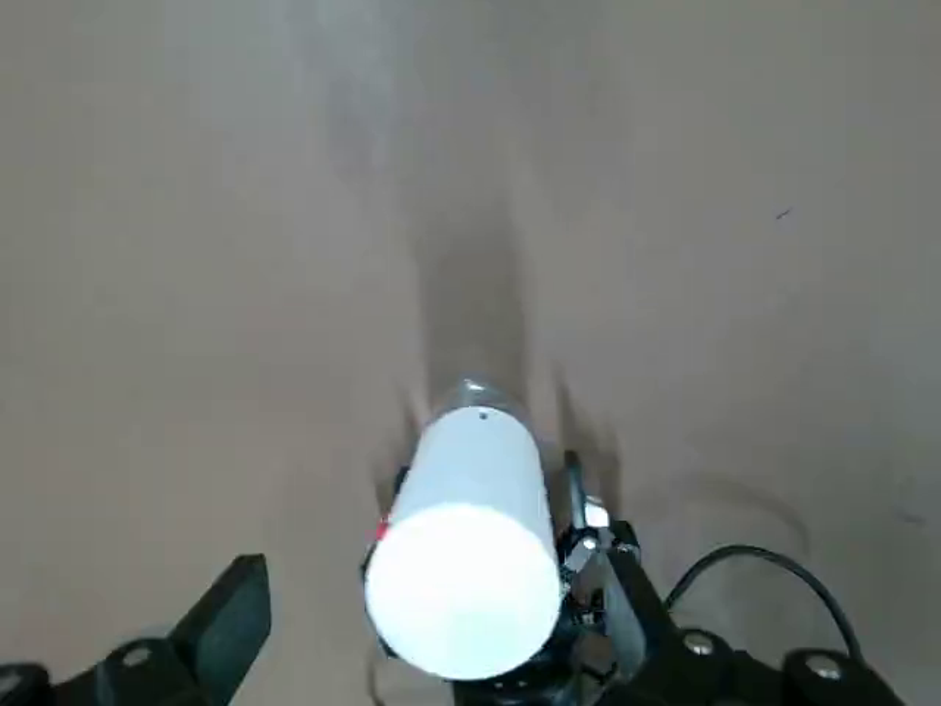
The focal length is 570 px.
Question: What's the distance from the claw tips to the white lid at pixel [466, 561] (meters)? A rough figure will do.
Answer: About 0.01 m

